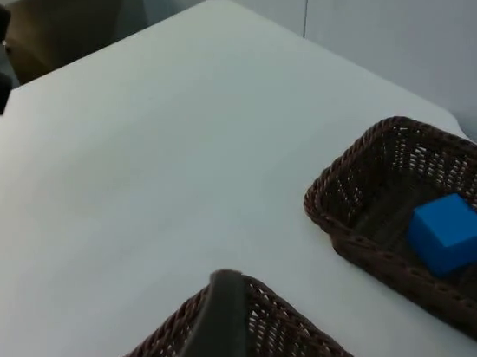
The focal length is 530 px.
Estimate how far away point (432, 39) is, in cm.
68.4
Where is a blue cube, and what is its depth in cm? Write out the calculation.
Position in the image: (444, 233)
Edges: (430, 202), (460, 267)
Size in the image = sqrt((460 - 430)**2 + (267 - 202)**2) = 72 px
True size ~ 6.9 cm
Depth = focal length * true size / size in the image = 530 * 6.9 / 72 = 50.8 cm
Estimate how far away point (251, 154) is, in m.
0.691
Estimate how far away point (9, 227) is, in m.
0.634
